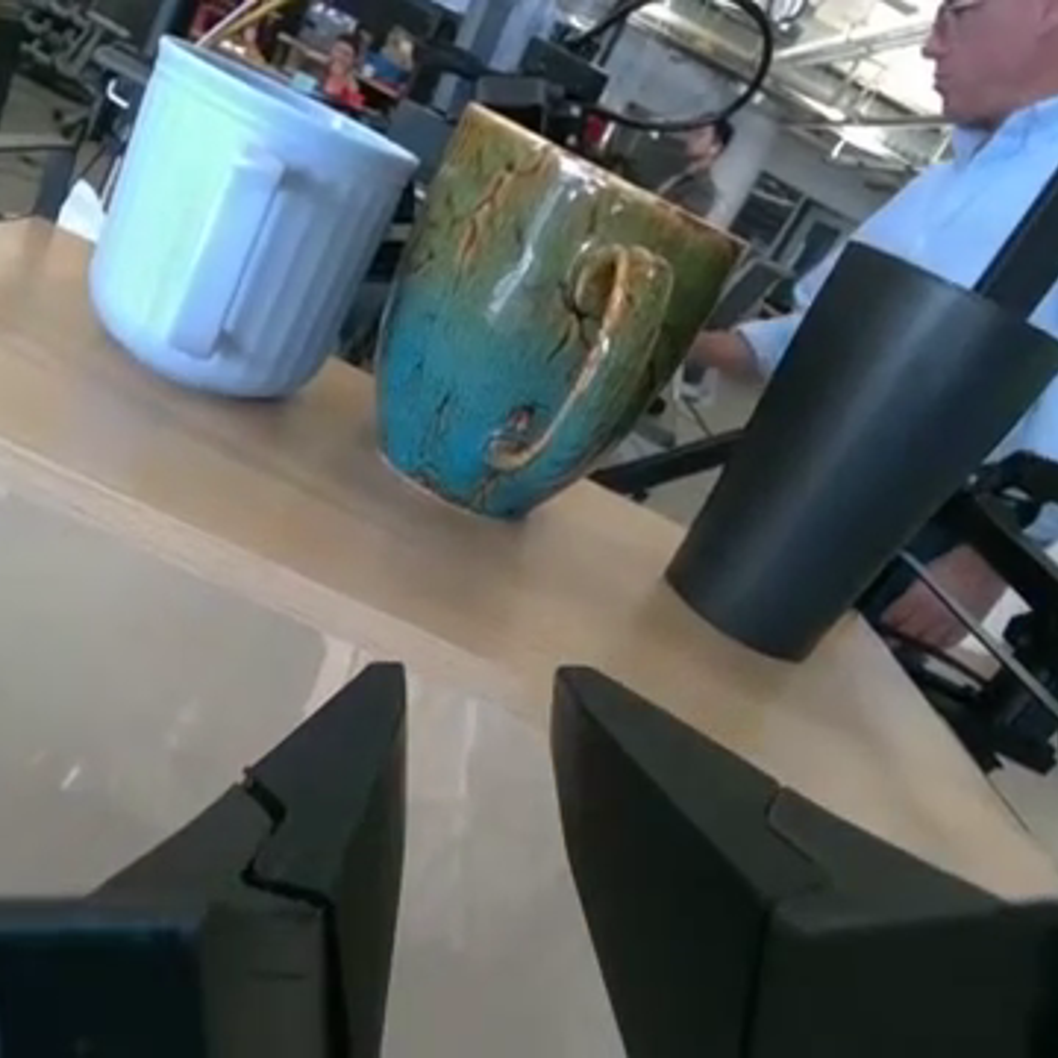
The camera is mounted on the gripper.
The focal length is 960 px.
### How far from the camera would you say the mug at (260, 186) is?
That's 0.261 m.

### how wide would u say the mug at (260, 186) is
Somewhere near 0.079 m.

